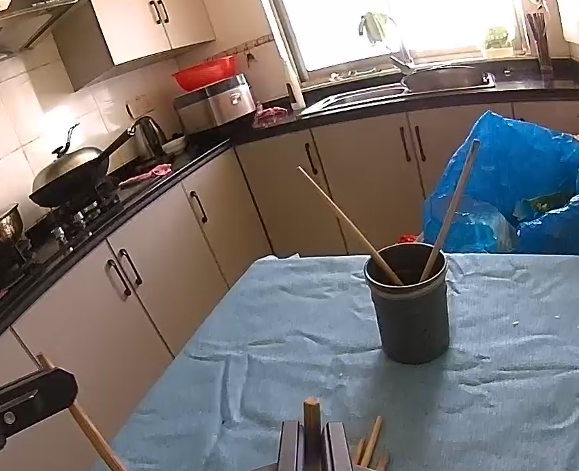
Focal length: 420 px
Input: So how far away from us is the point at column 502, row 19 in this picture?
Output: About 154.2 cm
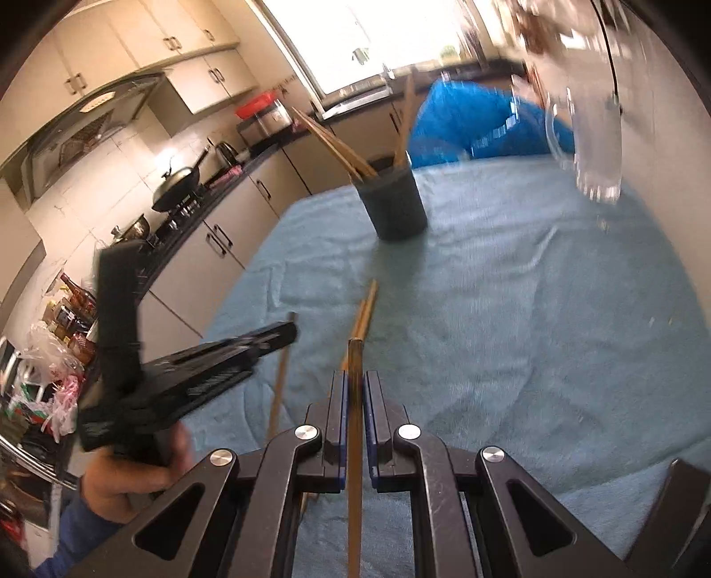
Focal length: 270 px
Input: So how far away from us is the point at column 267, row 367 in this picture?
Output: About 30.9 cm
